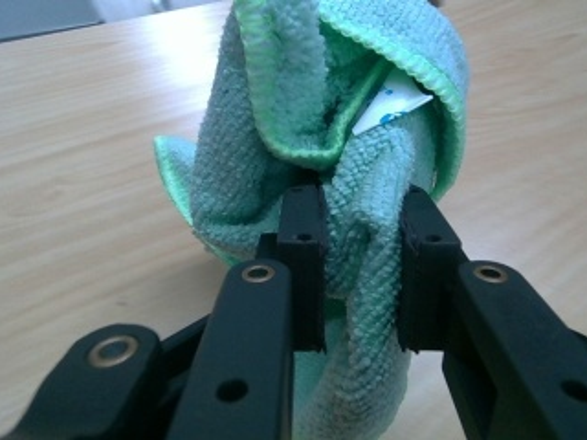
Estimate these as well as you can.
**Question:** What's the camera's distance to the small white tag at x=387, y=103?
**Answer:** 10.0 cm

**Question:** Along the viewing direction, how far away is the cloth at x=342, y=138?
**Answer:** 10.1 cm

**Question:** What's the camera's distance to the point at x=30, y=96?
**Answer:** 30.5 cm

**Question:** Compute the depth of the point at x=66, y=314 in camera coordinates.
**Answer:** 19.5 cm

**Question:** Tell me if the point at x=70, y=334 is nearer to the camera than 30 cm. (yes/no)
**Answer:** yes

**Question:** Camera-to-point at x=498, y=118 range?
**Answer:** 29.0 cm

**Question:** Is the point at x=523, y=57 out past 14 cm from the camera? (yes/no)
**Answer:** yes

